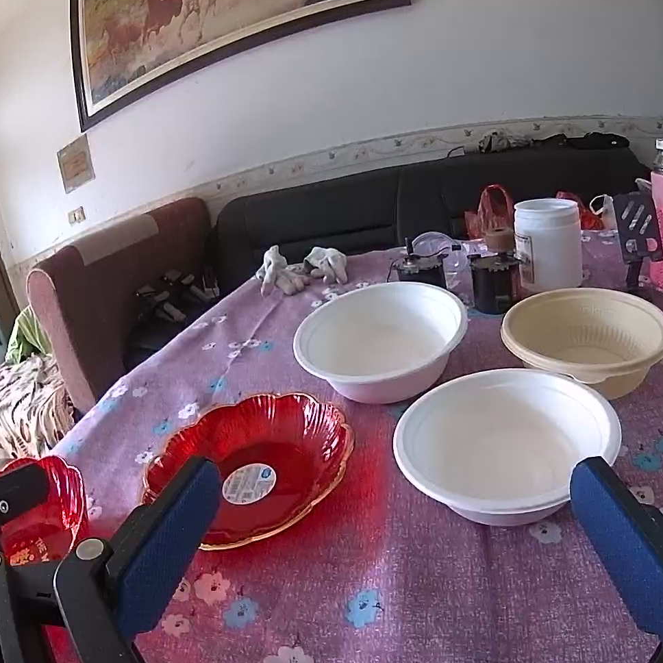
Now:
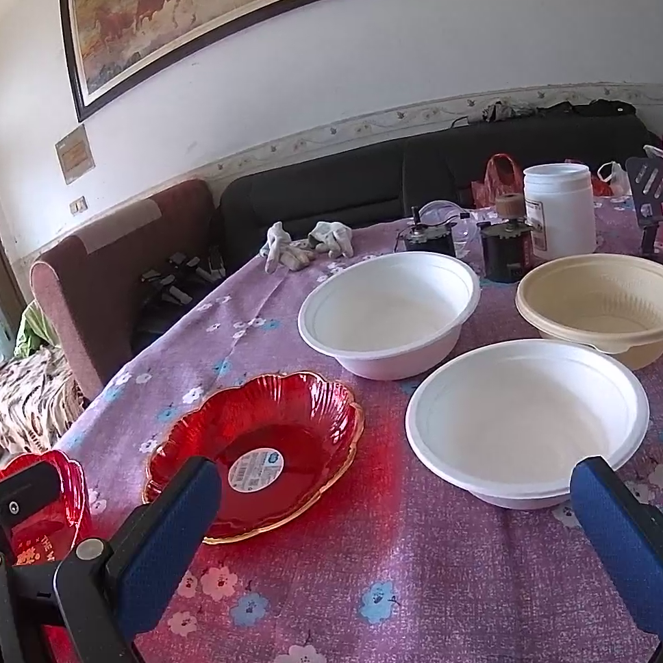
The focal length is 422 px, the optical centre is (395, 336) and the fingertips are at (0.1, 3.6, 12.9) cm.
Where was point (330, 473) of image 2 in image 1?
[320, 489]
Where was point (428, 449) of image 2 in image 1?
[414, 468]
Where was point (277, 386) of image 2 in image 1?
[271, 405]
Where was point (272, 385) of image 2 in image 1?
[267, 405]
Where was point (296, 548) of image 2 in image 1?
[287, 558]
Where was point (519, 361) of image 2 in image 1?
[502, 389]
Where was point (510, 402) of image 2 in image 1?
[491, 426]
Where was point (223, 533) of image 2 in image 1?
[217, 541]
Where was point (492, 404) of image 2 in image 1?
[475, 428]
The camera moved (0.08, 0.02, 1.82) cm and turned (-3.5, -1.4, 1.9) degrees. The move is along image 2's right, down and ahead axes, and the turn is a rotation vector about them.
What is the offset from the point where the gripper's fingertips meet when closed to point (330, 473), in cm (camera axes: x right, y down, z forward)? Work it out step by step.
In image 1: (320, 489)
Lens distortion: too large to triangulate
Estimated depth ≈ 23.8 cm
Right of the camera ≈ -3.9 cm
Down from the camera ≈ 8.1 cm
From the fingertips = (right, down, depth) - fingertips = (-3.9, 8.1, 23.8) - (0.1, 3.6, 12.9) = (-4.0, 4.5, 10.9) cm
Is that point where the fingertips would close? no
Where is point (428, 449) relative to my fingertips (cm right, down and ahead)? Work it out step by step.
In image 1: (414, 468)
Lens distortion: too large to triangulate
Estimated depth ≈ 20.3 cm
Right of the camera ≈ 1.6 cm
Down from the camera ≈ 5.6 cm
From the fingertips = (right, down, depth) - fingertips = (1.6, 5.6, 20.3) - (0.1, 3.6, 12.9) = (1.5, 2.0, 7.4) cm
Is that point where the fingertips would close? no
